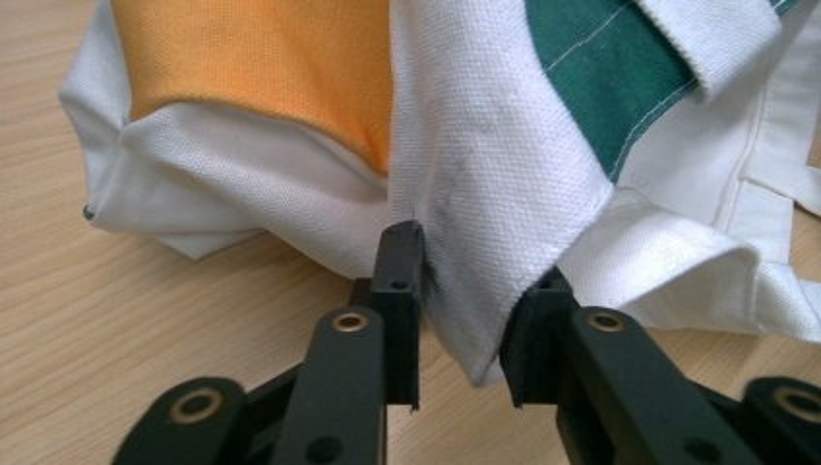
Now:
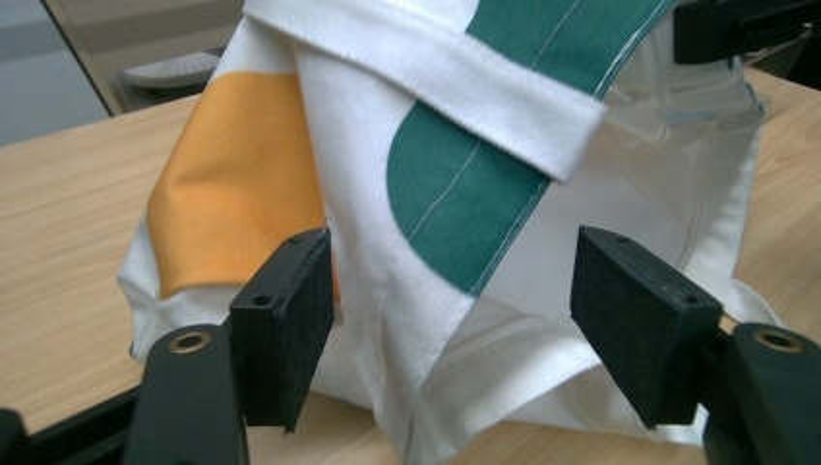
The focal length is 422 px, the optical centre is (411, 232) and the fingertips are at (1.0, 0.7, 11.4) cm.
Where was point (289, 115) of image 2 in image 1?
out of view
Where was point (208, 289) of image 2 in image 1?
[210, 111]
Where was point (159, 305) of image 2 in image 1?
[129, 129]
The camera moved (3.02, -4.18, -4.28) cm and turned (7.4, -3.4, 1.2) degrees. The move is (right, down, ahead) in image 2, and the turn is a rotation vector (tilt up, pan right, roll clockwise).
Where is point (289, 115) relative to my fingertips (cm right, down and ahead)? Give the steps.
Match in image 1: out of view, so can't triangulate
Depth by eye: about 18.7 cm
Right of the camera = (x - centre x) * depth / focal length = (289 - 411) * 18.7 / 422 = -5.4 cm
Down from the camera = (y - centre y) * depth / focal length = (115 - 232) * 18.7 / 422 = -5.2 cm
Offset = (right, down, depth) - fingertips = (-5.4, -5.2, 18.7) - (1.0, 0.7, 11.4) = (-6.4, -5.9, 7.3) cm
Between the fingers? no
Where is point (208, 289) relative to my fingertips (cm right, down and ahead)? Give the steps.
Match in image 1: (210, 111)
Lens distortion: small
Without the rotation = (210, 111) rotated by (-7.4, 3.4, -1.2) degrees = (243, 174)
Shift in y = 174 - 289 = -115 px
Pixels from centre = 174 - 232 = -58 px
Depth = (focal length * move down - pixels from centre * move ahead) / shift = (422 * (-4.18) - (-58) * (-4.28)) / (-115) = (-1763.96 - 248.24) / (-115) = -2012.2 / (-115) = 17.5 cm
Right of the camera = (x - centre x) * depth / focal length = (208 - 411) * 17.5 / 422 = -8.4 cm
Down from the camera = (y - centre y) * depth / focal length = (289 - 232) * 17.5 / 422 = 2.4 cm
Offset = (right, down, depth) - fingertips = (-8.4, 2.4, 17.5) - (1.0, 0.7, 11.4) = (-9.4, 1.7, 6.1) cm
Between the fingers? no
